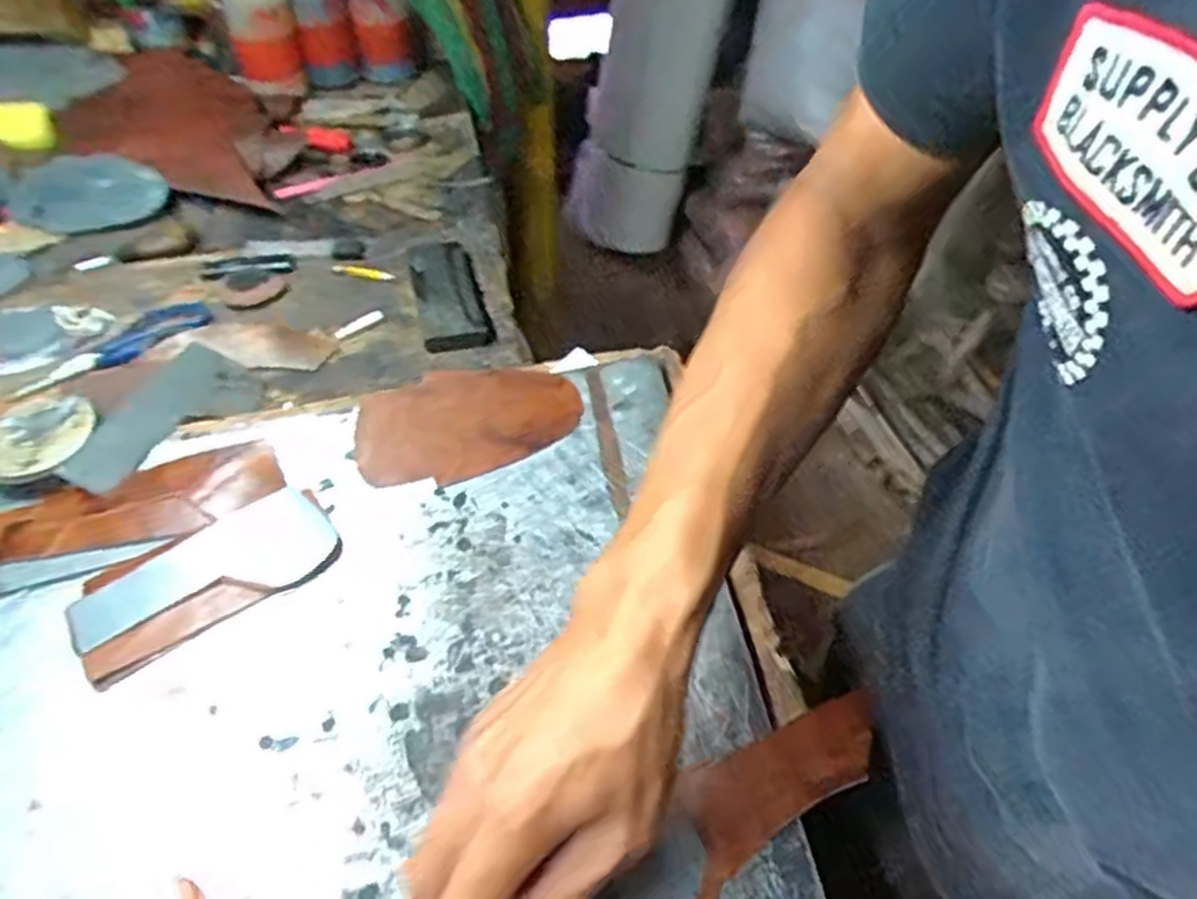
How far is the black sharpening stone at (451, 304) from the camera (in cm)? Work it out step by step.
Edge pixels: (439, 242), (462, 350)
Actual size ~ 9.4 cm
Size in pixels = sqrt((462 - 439)**2 + (350 - 242)**2) = 110 px
Focal length ~ 820 px
Depth = focal length * actual size / size in pixels = 820 * 9.4 / 110 = 70.1 cm
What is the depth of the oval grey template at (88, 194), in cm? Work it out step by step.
Edge pixels: (7, 199), (171, 191)
Actual size ~ 17.2 cm
Size in pixels = sqrt((171 - 7)**2 + (199 - 191)**2) = 164 px
Depth = focal length * actual size / size in pixels = 820 * 17.2 / 164 = 86.0 cm
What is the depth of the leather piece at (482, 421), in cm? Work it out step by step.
Edge pixels: (355, 460), (572, 383)
Actual size ~ 15.7 cm
Size in pixels = sqrt((572 - 355)**2 + (460 - 383)**2) = 230 px
Depth = focal length * actual size / size in pixels = 820 * 15.7 / 230 = 56.0 cm
